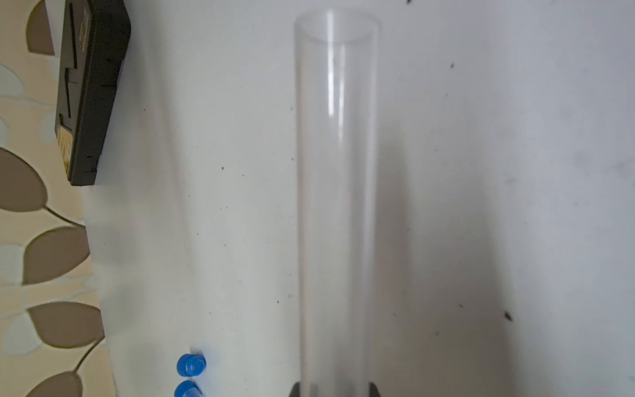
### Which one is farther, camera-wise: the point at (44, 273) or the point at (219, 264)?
the point at (44, 273)

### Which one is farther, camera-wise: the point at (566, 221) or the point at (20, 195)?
the point at (20, 195)

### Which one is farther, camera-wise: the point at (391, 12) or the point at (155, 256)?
the point at (155, 256)

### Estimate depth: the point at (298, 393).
approx. 7.3 centimetres

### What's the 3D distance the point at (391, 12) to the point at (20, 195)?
approx. 60.7 centimetres

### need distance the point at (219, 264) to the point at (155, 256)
approx. 12.4 centimetres

